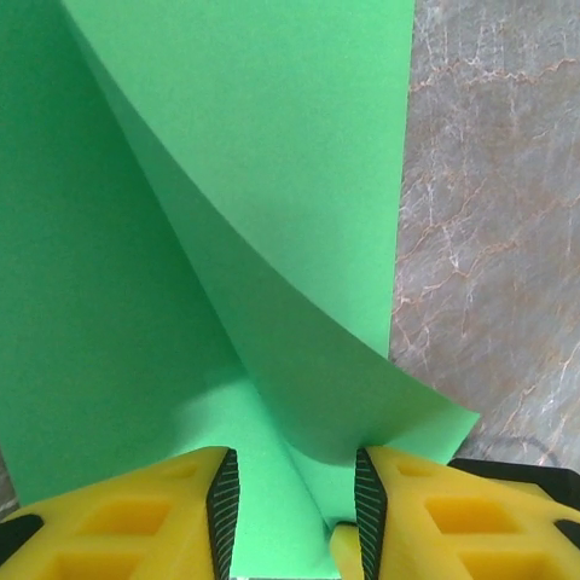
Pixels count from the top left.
**The green sheet at <177, 296>, left or right of the fingertips, and how much in centimeters? Round it.**
left by 2 centimeters

**Tell me the distance from the viewpoint to the green sheet at <177, 296>. I need it in centimeters. Round it.**
approx. 9 centimeters

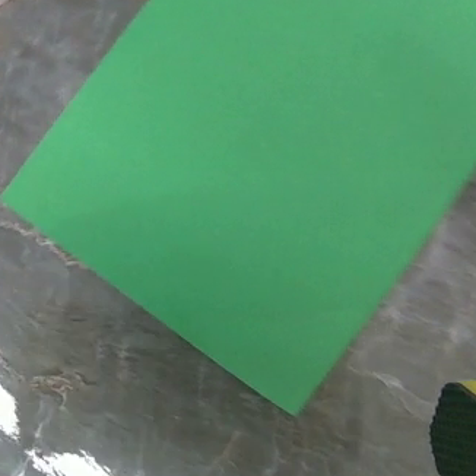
**The green sheet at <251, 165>, left or right of the fingertips, and how much in centimeters? Round it.**
right by 2 centimeters

**Tell me the distance from the viewpoint to the green sheet. I need it in centimeters. Round it.**
approx. 15 centimeters

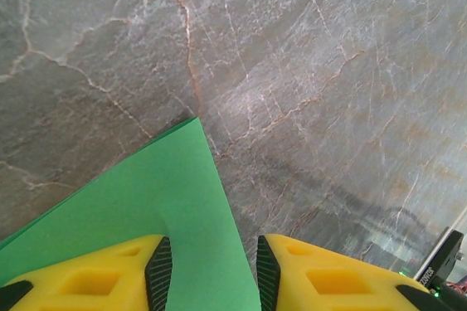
**Tell me the distance from the viewpoint to the green sheet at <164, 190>. I need it in centimeters. Round it.**
approx. 9 centimeters

